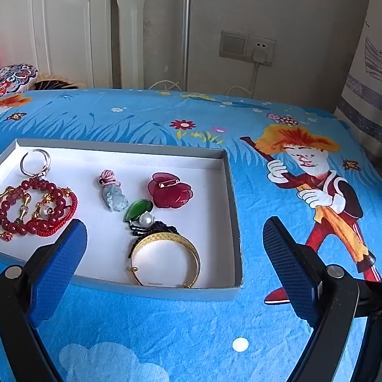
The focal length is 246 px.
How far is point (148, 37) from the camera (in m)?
0.77
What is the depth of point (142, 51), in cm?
78.5
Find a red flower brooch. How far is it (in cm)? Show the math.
Pixel: (170, 190)
Edge pixels: (148, 191), (191, 191)
Apparent size = 191 - 148 = 43 px
Actual size ≈ 4.4 cm
Distance from the camera = focal length × actual size / apparent size = 246 × 4.4 / 43 = 25.2 cm
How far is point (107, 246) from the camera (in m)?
0.21
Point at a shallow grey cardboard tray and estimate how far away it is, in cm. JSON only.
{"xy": [232, 196], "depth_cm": 23.0}
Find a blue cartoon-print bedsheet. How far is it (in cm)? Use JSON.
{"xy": [158, 336], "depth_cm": 14.9}
